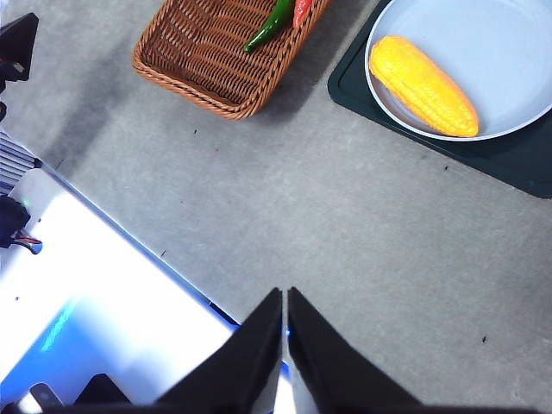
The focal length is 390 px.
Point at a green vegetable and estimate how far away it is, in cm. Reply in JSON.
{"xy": [269, 24], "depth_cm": 46.3}
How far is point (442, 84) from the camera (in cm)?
36.8
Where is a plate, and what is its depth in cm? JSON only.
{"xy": [500, 60], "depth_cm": 39.8}
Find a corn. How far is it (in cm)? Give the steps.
Position in the image: (423, 84)
Edge pixels: (376, 42), (474, 135)
Size in the image = √((474 - 376)² + (135 - 42)²) = 135 px
Real size ≈ 13.5 cm
Depth = focal length × real size / size in the image = 390 × 13.5 / 135 = 39.0 cm
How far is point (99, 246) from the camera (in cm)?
48.9
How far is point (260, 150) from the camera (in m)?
0.462
